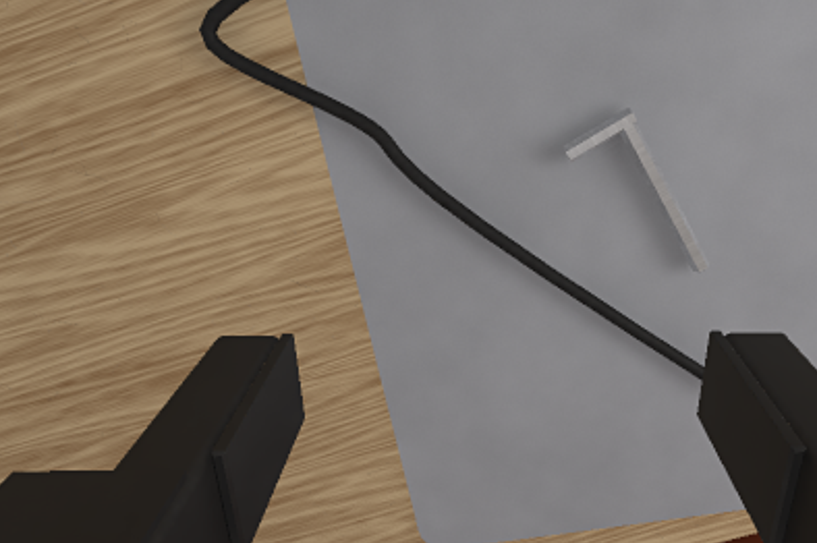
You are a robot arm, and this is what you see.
How much left-right adjustment before the fingers are lined up with the spot at pixel (206, 309)? (in meters) A rough figure will do. Left: 0.12 m.
I want to know how far the spot at pixel (455, 372) is from the camera. (in meters) A rough figure will do. About 0.28 m.
How long is a straight line from the fingertips to the spot at pixel (666, 44)? (in meters) A rough figure will do. About 0.17 m.
With respect to the gripper, is the spot at pixel (455, 372) located on the left or on the right? Left.
Teleop check — nudging the hand 0.059 m forward, would it still be short of the spot at pixel (206, 309)? Answer yes or no. Yes.
